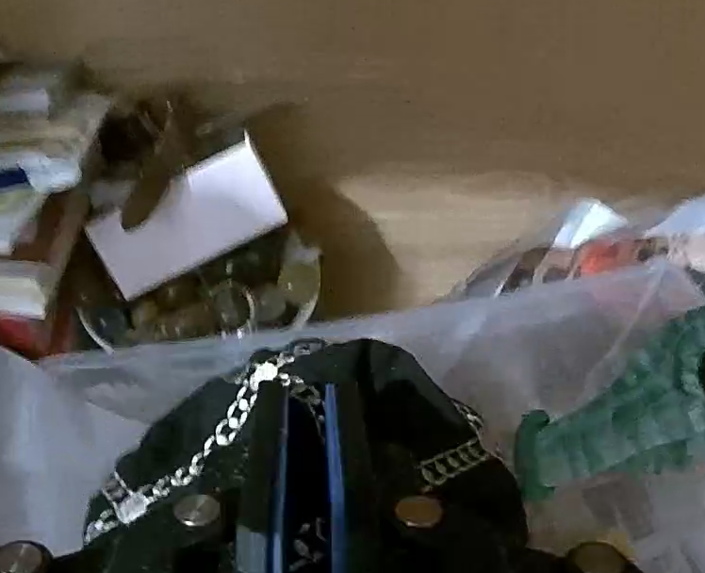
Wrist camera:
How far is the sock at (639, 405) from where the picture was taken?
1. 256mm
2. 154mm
2
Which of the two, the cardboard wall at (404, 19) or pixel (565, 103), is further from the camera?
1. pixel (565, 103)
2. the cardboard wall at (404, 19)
1
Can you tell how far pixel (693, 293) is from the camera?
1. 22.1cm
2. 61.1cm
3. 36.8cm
1
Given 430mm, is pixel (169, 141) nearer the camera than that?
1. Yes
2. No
1
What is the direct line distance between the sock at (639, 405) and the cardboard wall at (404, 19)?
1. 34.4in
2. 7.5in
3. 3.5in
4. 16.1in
2
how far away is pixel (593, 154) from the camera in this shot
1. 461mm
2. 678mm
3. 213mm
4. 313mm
4
